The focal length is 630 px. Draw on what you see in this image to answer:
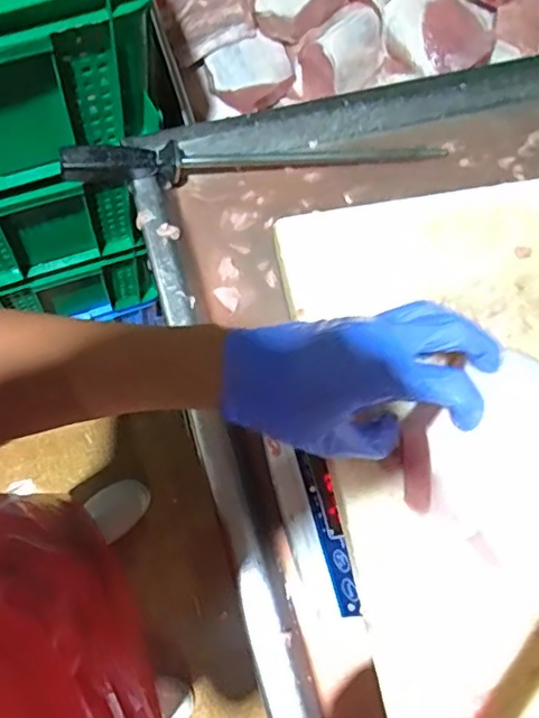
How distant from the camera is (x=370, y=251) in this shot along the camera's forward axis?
1.575ft

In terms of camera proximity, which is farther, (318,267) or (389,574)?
(318,267)

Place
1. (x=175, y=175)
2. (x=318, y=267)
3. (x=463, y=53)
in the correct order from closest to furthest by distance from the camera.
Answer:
(x=318, y=267) → (x=175, y=175) → (x=463, y=53)

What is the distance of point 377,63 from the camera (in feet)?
3.331

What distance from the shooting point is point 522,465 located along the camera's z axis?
412mm

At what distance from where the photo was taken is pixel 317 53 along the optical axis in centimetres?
99.1

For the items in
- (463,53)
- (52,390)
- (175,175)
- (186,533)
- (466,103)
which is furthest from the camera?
(186,533)

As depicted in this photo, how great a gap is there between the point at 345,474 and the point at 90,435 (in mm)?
1074

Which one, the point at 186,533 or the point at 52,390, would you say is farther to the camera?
the point at 186,533

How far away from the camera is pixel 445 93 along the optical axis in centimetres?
75.0

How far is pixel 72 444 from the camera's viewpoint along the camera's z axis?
54.91 inches

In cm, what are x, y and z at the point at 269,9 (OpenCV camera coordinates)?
(-0.7, -54.2, 98.5)

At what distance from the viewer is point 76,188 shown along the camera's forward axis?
0.806 meters

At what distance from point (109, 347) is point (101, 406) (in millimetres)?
39

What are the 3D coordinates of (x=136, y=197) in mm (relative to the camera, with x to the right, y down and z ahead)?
(-143, -169, 643)

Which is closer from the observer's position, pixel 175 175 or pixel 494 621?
pixel 494 621

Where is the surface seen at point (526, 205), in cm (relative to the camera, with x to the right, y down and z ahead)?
(18.8, -11.6, 51.0)

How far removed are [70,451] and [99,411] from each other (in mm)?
1101

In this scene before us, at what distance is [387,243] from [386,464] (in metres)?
0.163

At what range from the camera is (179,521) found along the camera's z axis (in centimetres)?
140.9

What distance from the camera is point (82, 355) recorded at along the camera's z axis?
344 mm

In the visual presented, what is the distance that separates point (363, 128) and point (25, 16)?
1.235ft

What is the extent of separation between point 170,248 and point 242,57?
1.631 feet
